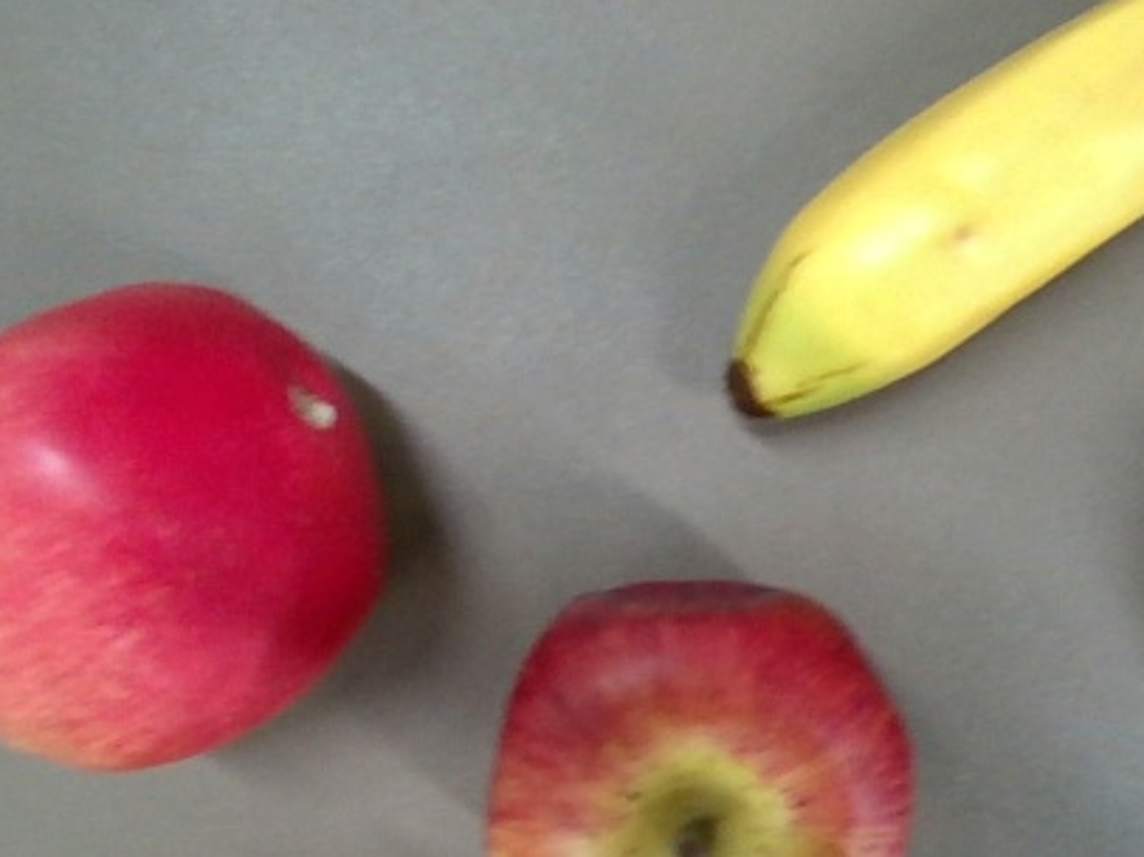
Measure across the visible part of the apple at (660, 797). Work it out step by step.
Real size ≈ 6.1 cm
Edge pixels: (491, 797), (911, 797)
Size in the image = 911 − 491 = 420 px
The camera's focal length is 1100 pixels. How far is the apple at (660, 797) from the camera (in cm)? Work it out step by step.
Depth = focal length × real size / size in the image = 1100 × 6.1 / 420 = 16.0 cm
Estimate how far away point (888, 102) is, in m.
0.206
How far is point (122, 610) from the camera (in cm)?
15.0
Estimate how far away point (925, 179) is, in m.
0.174
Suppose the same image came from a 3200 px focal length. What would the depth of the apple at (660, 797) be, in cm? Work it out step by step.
Depth = focal length × real size / size in the image = 3200 × 6.1 / 420 = 46.5 cm
